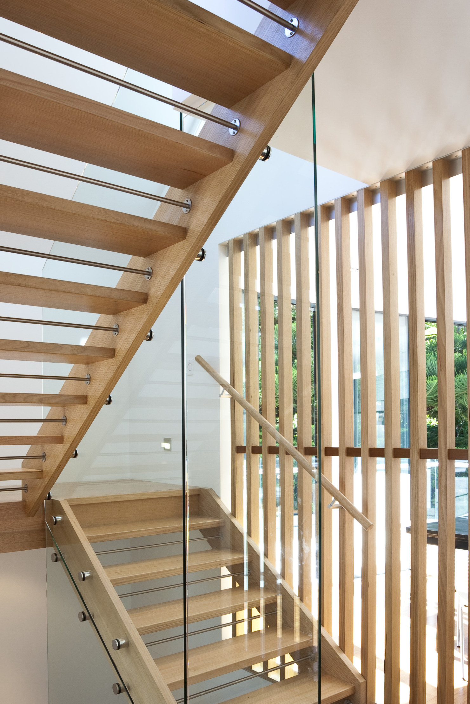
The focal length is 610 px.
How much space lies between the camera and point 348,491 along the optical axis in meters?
3.40

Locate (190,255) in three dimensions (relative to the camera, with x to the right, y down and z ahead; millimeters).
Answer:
(-159, -321, 2157)

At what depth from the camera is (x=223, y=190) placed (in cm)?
202

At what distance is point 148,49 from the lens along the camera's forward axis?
166 cm

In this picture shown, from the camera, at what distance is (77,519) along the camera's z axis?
303 centimetres

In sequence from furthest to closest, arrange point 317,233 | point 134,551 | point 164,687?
point 134,551 > point 164,687 > point 317,233

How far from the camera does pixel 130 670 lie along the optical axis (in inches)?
99.4

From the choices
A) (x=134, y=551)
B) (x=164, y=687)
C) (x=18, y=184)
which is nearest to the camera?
(x=164, y=687)

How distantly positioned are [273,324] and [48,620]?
2.75m

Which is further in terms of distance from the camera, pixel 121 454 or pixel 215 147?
pixel 121 454

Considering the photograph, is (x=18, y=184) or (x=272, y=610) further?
(x=18, y=184)

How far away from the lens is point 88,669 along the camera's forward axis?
120 inches

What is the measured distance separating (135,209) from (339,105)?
904mm

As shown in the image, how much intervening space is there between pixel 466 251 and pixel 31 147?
2.06m

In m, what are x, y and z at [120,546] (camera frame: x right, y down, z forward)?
(-0.56, 0.96, 2.86)

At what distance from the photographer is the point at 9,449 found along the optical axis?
11.6 ft

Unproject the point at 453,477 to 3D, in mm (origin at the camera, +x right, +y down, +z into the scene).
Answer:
(1058, 625, 3027)

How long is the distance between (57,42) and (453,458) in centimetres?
371

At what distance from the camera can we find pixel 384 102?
2.61 metres

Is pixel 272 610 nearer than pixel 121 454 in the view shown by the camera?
Yes

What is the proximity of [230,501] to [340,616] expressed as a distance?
1.68 meters

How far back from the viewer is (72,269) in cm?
297

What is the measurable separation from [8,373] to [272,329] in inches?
61.3
